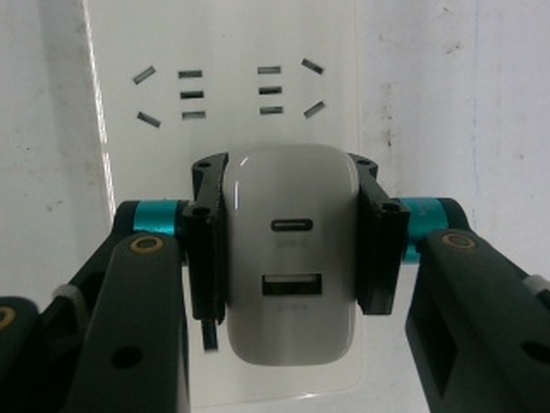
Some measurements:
Question: Could you estimate how far pixel column 287, row 166 is from the camera?
Answer: about 92 mm

Question: Could you estimate how far the white USB charger near column 291, row 258 is from the camera?
Answer: about 94 mm

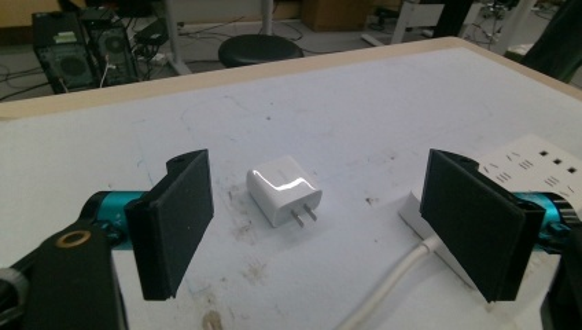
Question: Could you estimate how far pixel column 85, row 35 is from the camera?
Answer: about 1262 mm

Question: Could you estimate how far the charger near column 284, row 187 is from the camera?
Answer: about 244 mm

